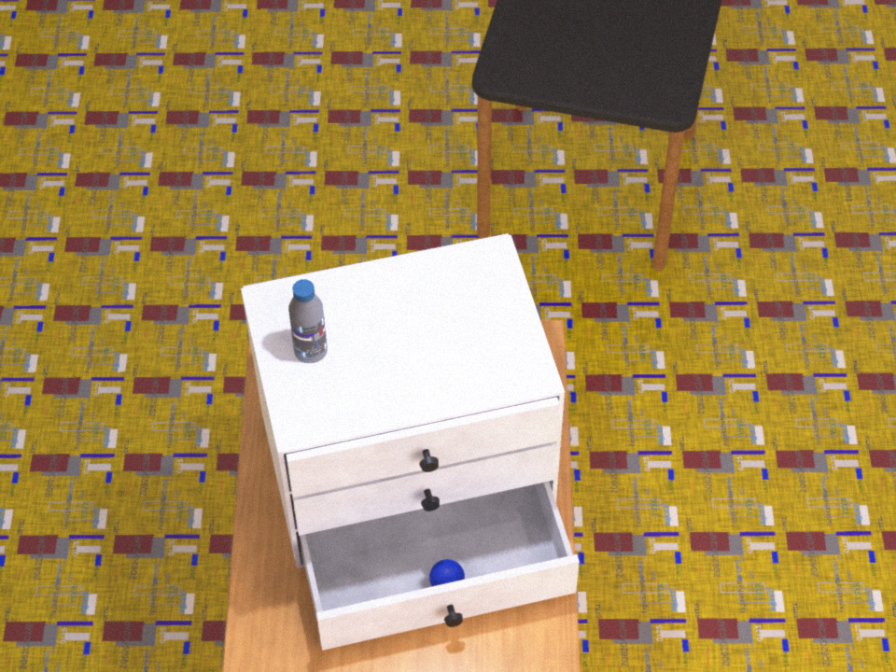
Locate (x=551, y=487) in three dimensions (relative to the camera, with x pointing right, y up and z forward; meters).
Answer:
(0.155, -0.228, 2.732)

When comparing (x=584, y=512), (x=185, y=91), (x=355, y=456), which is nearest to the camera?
(x=355, y=456)

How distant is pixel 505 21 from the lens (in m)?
3.612

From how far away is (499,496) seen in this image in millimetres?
2783

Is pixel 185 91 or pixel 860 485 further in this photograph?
pixel 185 91

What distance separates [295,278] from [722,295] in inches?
55.11

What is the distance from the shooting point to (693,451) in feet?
11.685

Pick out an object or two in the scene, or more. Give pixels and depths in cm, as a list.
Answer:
- bottle [307, 323]: 246.7 cm

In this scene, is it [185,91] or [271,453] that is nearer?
[271,453]

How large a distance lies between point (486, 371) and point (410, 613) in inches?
14.76

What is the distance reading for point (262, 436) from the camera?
2862 mm

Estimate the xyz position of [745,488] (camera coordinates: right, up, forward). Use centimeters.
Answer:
(57.5, -29.5, 351.1)

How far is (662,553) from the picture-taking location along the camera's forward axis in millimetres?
3430

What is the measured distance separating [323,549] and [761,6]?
83.29 inches

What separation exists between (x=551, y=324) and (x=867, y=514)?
0.879 meters

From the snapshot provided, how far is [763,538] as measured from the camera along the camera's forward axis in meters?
3.447

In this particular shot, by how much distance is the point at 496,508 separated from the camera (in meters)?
2.770

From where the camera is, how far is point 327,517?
8.542ft
